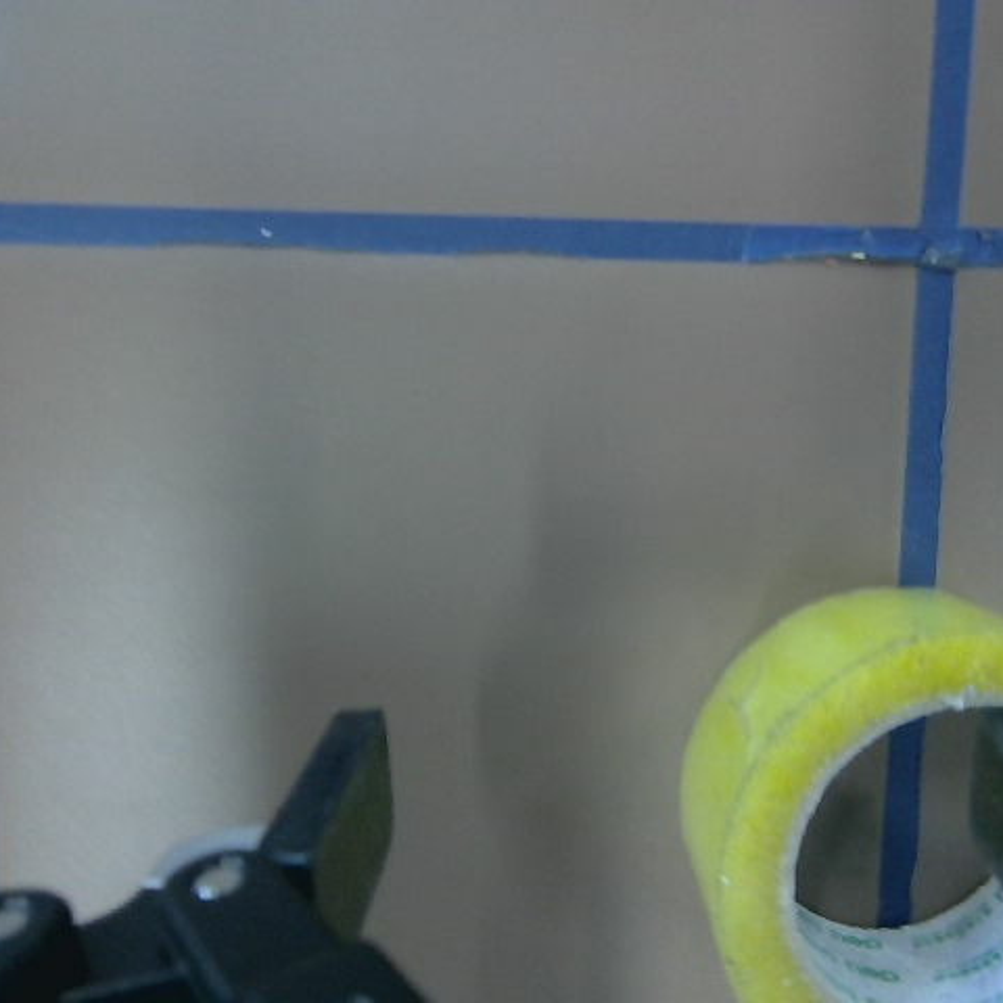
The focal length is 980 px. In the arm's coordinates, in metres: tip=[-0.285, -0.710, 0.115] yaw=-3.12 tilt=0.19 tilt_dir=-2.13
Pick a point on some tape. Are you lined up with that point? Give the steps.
Tape: pixel (864, 663)
Spot straight below the gripper: (623, 627)
Error right in the picture ≈ 0.048 m
Error up in the picture ≈ 0.000 m
Picture right, in the arm's axes = (cos(yaw), sin(yaw)) = (cos(-3.12), sin(-3.12)) = (-1.000, -0.022)
Picture up, in the arm's axes = (-sin(yaw), cos(yaw)) = (0.022, -1.000)
Move = error right * picture right + error up * picture up = 0.048 * (-1.000, -0.022) + 0.000 * (0.022, -1.000) = (-0.048, -0.001) m
Target = tip + move = (-0.285, -0.710) + (-0.048, -0.001) = (-0.333, -0.711) m
Distance to move = sqrt((-0.048)^2 + (-0.001)^2) = 0.048 m
Lined up (within 0.02 m)? 0.048 >= 0.02, so no
